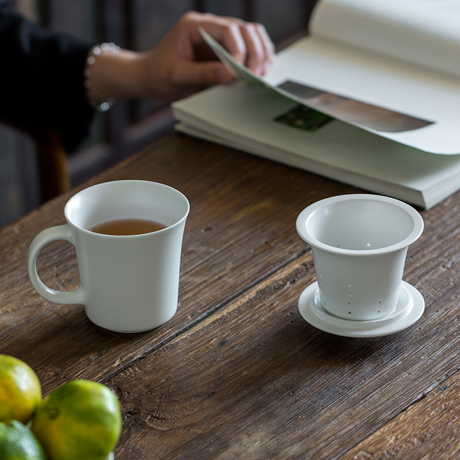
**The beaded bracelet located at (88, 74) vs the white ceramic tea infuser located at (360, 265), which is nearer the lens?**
Of the two, the beaded bracelet located at (88, 74) and the white ceramic tea infuser located at (360, 265), the one nearest the camera is the white ceramic tea infuser.

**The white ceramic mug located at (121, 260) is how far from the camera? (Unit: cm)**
The white ceramic mug located at (121, 260) appears at a camera distance of 59.7 cm.

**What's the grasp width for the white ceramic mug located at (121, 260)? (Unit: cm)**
The real width of the white ceramic mug located at (121, 260) is roughly 9.6 cm.

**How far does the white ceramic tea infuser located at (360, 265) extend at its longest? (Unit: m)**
The object referred to as the white ceramic tea infuser located at (360, 265) is roughly 0.092 m long.

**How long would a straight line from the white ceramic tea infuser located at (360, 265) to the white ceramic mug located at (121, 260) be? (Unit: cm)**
The white ceramic tea infuser located at (360, 265) and the white ceramic mug located at (121, 260) are 15.1 cm apart.

